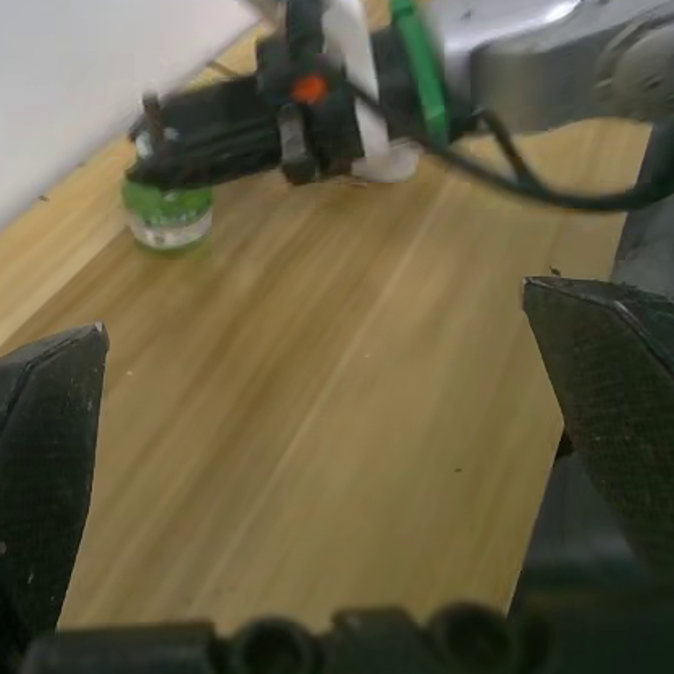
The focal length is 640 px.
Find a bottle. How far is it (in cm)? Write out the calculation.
Pixel: (168, 212)
Endpoints: (127, 213), (211, 221)
Size in pixels = sqrt((211 - 127)^2 + (221 - 213)^2) = 84 px
Physical size ≈ 4.1 cm
Distance from the camera = focal length * physical size / size in pixels = 640 * 4.1 / 84 = 31.2 cm
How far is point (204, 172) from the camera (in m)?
0.271
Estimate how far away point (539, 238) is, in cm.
35.2
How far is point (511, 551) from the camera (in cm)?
23.9
